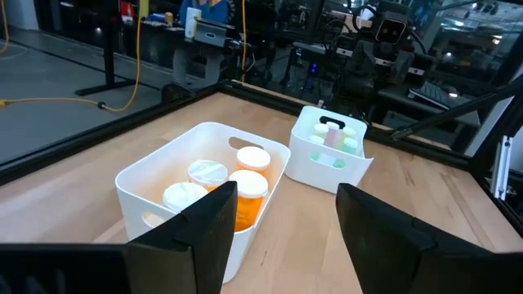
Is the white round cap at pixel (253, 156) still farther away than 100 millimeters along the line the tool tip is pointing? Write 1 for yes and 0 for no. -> 1
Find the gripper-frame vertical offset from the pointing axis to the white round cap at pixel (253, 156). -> 76 millimeters down
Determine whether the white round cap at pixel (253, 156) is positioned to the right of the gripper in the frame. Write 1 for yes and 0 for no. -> 0
